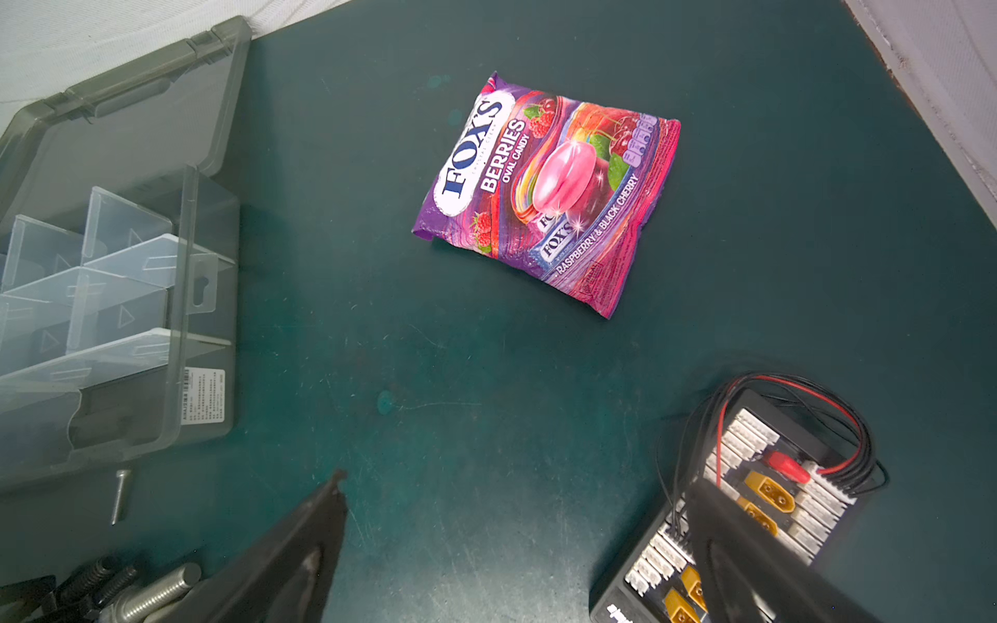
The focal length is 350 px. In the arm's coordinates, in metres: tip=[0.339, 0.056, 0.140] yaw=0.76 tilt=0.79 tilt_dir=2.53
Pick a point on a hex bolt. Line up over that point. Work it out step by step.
Hex bolt: pixel (136, 602)
Going straight down, the gripper lands at: (553, 456)
Gap right in the picture ≈ -0.270 m
Gap up in the picture ≈ -0.082 m
Picture right, in the arm's axes = (cos(yaw), sin(yaw)) = (cos(0.76), sin(0.76)) = (0.725, 0.689)
Picture up, in the arm's axes = (-sin(yaw), cos(yaw)) = (-0.689, 0.725)
Move = gap right × picture right + gap up × picture up = -0.270 × (0.725, 0.689) + (-0.082) × (-0.689, 0.725) = (-0.139, -0.245) m
New position = tip + move = (0.339, 0.056) + (-0.139, -0.245) = (0.200, -0.189) m
Distance to move = √((-0.139)² + (-0.245)²) = 0.282 m
Already lined up (within 0.02 m)? 0.282 ≥ 0.02, so no
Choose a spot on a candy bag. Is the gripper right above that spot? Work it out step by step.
Candy bag: pixel (545, 191)
Going straight down, the gripper lands at: (553, 456)
Gap right in the picture ≈ 0.005 m (as if seen from straight overhead; perspective puts the point's pixel left of the landing spot)
Gap up in the picture ≈ 0.151 m
Picture right, in the arm's axes = (cos(yaw), sin(yaw)) = (cos(0.76), sin(0.76)) = (0.725, 0.689)
Picture up, in the arm's axes = (-sin(yaw), cos(yaw)) = (-0.689, 0.725)
Move = gap right × picture right + gap up × picture up = 0.005 × (0.725, 0.689) + 0.151 × (-0.689, 0.725) = (-0.100, 0.113) m
New position = tip + move = (0.339, 0.056) + (-0.100, 0.113) = (0.239, 0.169) m
Distance to move = √((-0.100)² + 0.113²) = 0.151 m
Lined up (within 0.02 m)? 0.151 ≥ 0.02, so no
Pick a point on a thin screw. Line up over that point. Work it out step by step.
Thin screw: pixel (122, 474)
Going straight down, the gripper lands at: (553, 456)
Gap right in the picture ≈ -0.324 m
Gap up in the picture ≈ -0.014 m
Picture right, in the arm's axes = (cos(yaw), sin(yaw)) = (cos(0.76), sin(0.76)) = (0.725, 0.689)
Picture up, in the arm's axes = (-sin(yaw), cos(yaw)) = (-0.689, 0.725)
Move = gap right × picture right + gap up × picture up = -0.324 × (0.725, 0.689) + (-0.014) × (-0.689, 0.725) = (-0.225, -0.233) m
New position = tip + move = (0.339, 0.056) + (-0.225, -0.233) = (0.114, -0.177) m
Distance to move = √((-0.225)² + (-0.233)²) = 0.324 m
Already lined up (within 0.02 m)? 0.324 ≥ 0.02, so no
